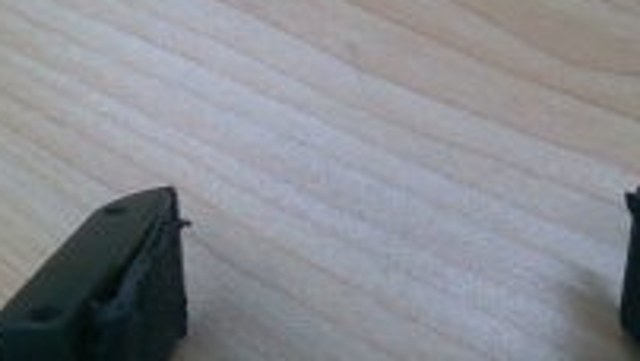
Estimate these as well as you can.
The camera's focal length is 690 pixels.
Input: Say which is nearer to the lens: the surface at column 210, row 33 or the surface at column 340, row 289.
Output: surface at column 340, row 289
Input: I want to know how far the surface at column 372, row 30 is from the camera. Answer in centimetres. Digits only.
Output: 13.5
Input: From the camera's point of view, is the surface at column 207, row 248 more than 8 centimeters away? Write 1 for yes and 0 for no.
Output: 1
Input: Which is closer to where the photo was taken from, the surface at column 39, row 49 or the surface at column 153, row 258?
Output: surface at column 153, row 258
Input: Distance, the surface at column 207, row 248 to the surface at column 11, row 128, in centimetres? Digits only.
Output: 4.5
Input: How far would I have to move to get from the surface at column 153, row 258 to the surface at column 372, row 30 in a straight line, in centimetres? Digits only.
Output: 7.4
Input: What depth does the camera see the surface at column 11, row 128 at, in centimetres? Digits only.
Output: 12.6
